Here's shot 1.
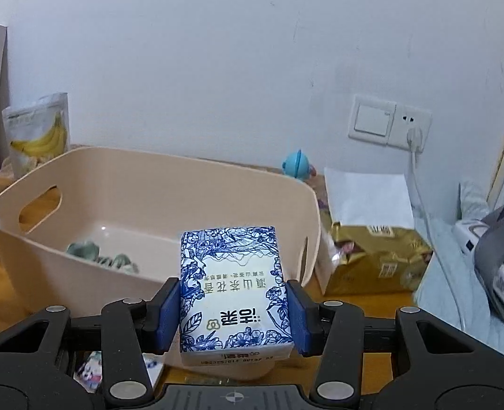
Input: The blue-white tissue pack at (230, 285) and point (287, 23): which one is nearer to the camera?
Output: The blue-white tissue pack at (230, 285)
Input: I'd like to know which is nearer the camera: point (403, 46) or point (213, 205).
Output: Point (213, 205)
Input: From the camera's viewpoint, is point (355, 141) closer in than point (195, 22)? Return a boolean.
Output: False
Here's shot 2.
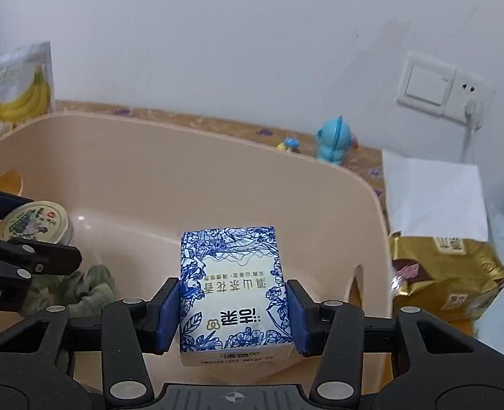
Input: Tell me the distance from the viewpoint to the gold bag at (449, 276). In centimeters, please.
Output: 25.1 centimeters
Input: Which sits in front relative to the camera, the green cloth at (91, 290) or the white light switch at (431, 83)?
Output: The green cloth
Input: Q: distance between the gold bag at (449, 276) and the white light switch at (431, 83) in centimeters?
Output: 37.2 centimeters
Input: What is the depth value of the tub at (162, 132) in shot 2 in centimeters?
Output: 27.3 centimeters
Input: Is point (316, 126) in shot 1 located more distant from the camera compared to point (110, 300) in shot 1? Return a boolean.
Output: True
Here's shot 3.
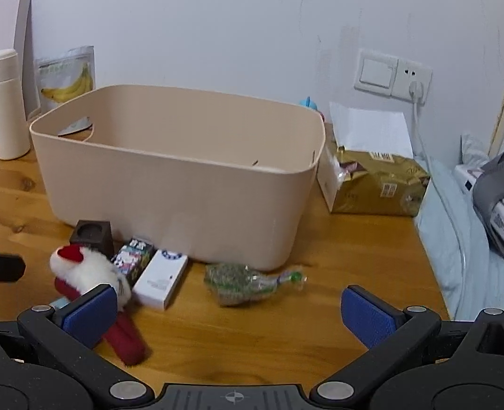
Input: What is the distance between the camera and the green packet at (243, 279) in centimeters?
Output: 28.6 centimeters
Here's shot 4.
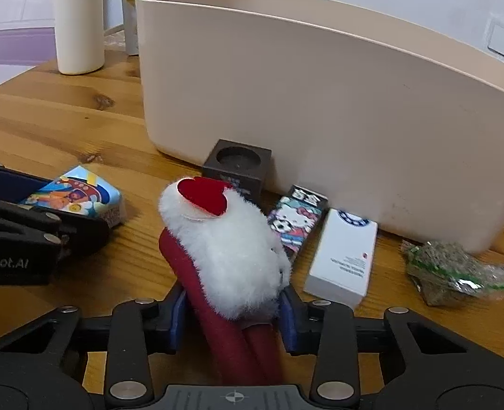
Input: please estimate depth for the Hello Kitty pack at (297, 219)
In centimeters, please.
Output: 18.6 centimeters
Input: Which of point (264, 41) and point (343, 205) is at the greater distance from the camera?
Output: Point (343, 205)
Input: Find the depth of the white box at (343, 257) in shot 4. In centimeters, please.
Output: 18.1 centimeters
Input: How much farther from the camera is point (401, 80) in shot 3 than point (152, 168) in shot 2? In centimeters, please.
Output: 38.8 centimeters
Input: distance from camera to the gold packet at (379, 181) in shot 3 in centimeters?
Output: 41.5 centimeters
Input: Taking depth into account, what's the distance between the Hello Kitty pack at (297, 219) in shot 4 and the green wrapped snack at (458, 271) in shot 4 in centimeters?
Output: 9.3 centimeters
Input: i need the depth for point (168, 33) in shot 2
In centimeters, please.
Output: 50.7 centimeters
